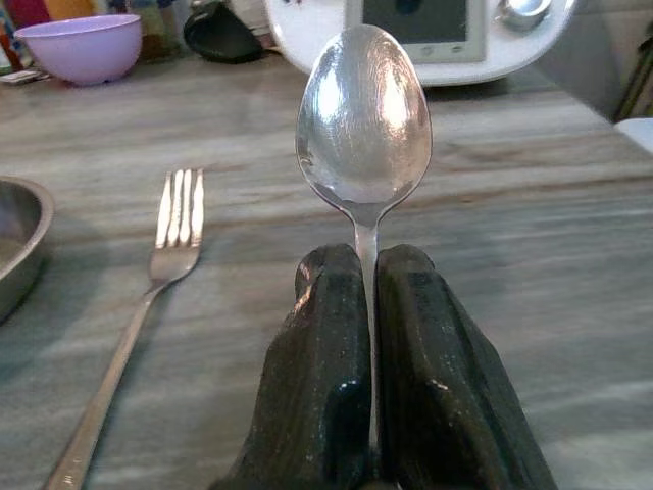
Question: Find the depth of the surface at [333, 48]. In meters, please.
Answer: The surface at [333, 48] sits about 0.133 meters away.

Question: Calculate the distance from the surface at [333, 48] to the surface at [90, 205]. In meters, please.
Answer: Roughly 0.187 meters in a straight line.

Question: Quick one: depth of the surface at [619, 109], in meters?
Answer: About 0.626 meters.

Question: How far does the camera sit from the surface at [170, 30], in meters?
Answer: Around 0.582 meters.

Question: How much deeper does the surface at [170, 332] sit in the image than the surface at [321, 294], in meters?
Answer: The gap is 0.086 meters.

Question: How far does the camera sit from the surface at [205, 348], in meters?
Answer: 0.153 meters or so.

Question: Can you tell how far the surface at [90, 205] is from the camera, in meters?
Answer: That's 0.247 meters.

